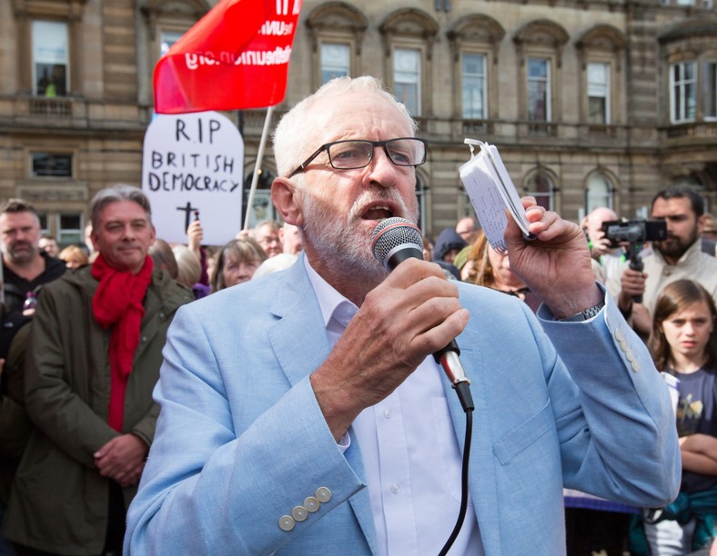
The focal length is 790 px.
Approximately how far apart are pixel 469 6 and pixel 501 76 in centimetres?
234

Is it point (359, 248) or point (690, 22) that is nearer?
point (359, 248)

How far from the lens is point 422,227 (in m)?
23.6

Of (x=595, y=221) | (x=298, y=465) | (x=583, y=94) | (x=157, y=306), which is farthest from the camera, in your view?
(x=583, y=94)

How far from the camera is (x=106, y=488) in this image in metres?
3.42

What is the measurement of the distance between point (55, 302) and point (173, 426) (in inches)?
85.4

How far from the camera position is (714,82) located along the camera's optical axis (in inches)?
1034

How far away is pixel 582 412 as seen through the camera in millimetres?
1818

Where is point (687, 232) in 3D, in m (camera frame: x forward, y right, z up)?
(4.96, 2.07, 0.29)

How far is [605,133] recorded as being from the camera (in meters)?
25.9

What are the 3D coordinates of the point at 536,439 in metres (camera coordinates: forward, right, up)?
(1.76, 0.40, -0.36)

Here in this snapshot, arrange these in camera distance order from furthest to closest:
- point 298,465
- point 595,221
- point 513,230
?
point 595,221 → point 513,230 → point 298,465

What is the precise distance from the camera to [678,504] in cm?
356

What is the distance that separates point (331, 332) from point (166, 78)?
4.45 m

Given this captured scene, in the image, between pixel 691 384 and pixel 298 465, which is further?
pixel 691 384

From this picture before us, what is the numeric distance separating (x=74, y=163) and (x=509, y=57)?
529 inches

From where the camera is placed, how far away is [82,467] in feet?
11.3

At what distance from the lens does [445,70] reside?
24000 mm

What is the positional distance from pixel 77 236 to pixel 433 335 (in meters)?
20.6

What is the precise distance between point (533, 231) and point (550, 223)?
5 centimetres

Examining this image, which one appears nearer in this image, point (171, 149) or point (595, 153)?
point (171, 149)

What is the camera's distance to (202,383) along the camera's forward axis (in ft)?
5.59

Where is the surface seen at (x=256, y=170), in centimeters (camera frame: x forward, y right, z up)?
(655, -85, 89)
